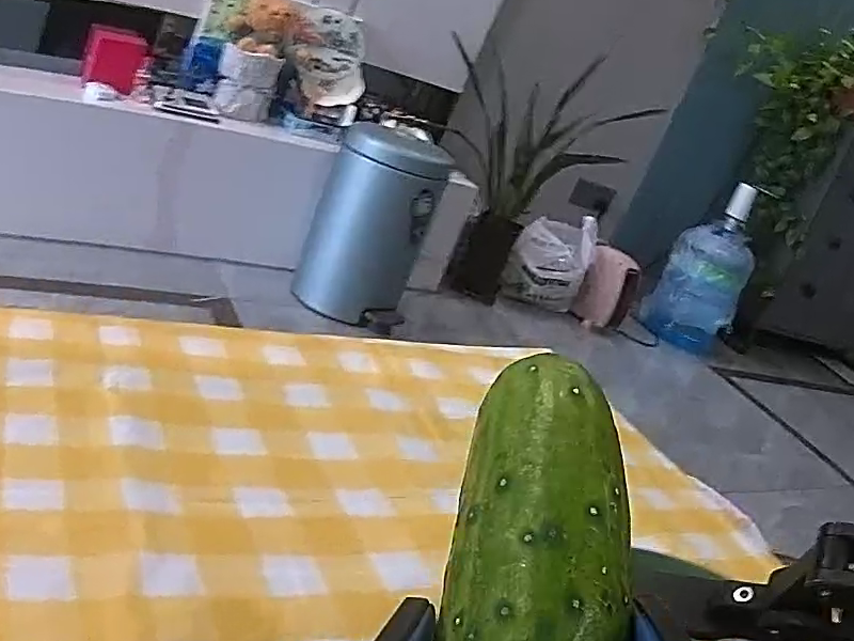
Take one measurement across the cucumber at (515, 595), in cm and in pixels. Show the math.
Actual size: about 3.1 cm
Edges: (444, 586), (630, 610)
Size in the image = sqrt((630 - 444)^2 + (610 - 586)^2) = 188 px
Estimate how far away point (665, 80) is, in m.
2.359
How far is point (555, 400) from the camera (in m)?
0.151
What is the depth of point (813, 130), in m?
2.536
